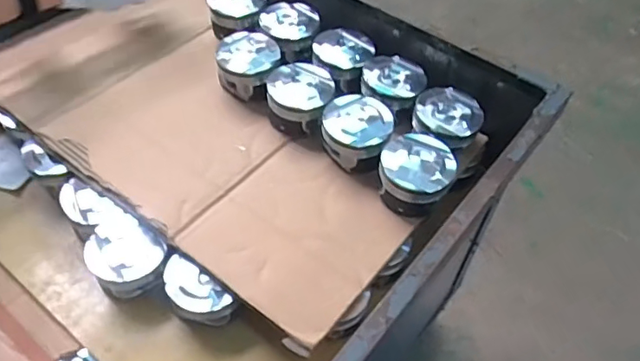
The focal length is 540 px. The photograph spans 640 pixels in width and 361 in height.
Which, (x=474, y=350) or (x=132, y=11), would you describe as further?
(x=474, y=350)

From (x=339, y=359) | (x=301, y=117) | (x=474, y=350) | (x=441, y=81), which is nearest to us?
(x=339, y=359)

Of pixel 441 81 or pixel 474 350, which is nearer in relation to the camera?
pixel 441 81

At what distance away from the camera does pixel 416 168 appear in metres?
0.597

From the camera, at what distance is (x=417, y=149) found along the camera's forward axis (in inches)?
24.34

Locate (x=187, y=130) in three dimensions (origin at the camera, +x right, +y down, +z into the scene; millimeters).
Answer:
(-170, -65, 694)

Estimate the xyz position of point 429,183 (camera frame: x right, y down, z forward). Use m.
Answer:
(0.121, 0.004, 0.591)

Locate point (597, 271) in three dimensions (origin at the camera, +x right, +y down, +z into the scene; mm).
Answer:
(658, 215, 1257)

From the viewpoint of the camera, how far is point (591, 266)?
50.01 inches

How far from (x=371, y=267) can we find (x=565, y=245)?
916mm

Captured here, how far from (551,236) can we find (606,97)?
0.412m

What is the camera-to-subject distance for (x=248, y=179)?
0.644 m

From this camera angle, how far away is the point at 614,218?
4.412 ft

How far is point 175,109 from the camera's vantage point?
0.714m

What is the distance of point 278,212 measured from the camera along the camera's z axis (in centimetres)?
61.4

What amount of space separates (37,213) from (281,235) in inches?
12.40

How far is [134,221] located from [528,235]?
1051 millimetres

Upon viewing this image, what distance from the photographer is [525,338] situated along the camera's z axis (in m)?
1.133

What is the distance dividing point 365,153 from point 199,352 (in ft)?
0.957

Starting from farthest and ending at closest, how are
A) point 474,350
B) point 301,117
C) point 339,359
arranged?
point 474,350, point 301,117, point 339,359

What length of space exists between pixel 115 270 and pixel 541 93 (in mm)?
520

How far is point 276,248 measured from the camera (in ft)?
1.922
